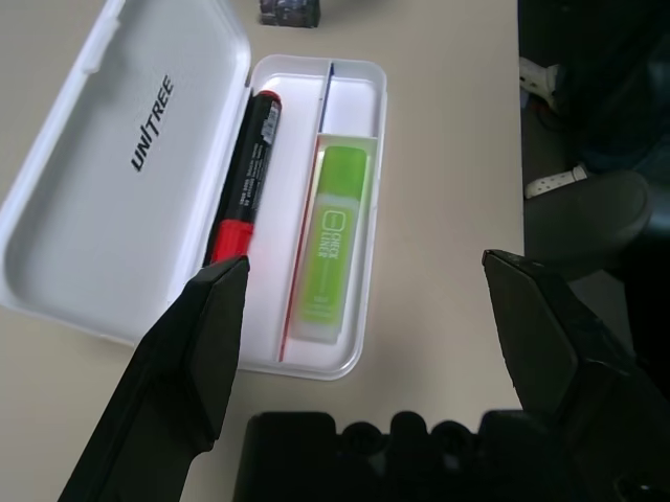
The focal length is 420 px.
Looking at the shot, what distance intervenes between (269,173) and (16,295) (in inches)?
5.74

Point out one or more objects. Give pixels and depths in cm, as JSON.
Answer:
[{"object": "green highlighter", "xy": [332, 246], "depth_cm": 21.6}, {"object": "red-capped marker", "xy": [249, 167], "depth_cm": 23.3}]

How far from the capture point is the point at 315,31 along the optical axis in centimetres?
30.1

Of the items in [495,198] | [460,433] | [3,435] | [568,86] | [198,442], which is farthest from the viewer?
[568,86]

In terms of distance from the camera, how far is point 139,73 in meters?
0.187

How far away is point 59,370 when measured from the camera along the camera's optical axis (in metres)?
0.199

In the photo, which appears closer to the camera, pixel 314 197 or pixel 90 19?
pixel 314 197

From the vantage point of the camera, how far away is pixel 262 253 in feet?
0.735

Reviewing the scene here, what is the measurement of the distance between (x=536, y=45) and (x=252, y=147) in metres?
1.318

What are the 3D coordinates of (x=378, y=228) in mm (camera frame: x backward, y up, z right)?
(-235, 12, 25)

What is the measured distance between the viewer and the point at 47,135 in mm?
139

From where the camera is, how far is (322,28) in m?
0.303

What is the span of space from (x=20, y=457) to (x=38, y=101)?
0.211m

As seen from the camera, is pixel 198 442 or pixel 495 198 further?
pixel 495 198

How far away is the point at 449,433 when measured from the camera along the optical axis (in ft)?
0.204

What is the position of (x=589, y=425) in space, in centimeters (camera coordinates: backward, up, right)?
(-7.4, -3.2, 4.6)

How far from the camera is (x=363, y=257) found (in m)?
0.224

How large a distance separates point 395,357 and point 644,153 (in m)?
1.005
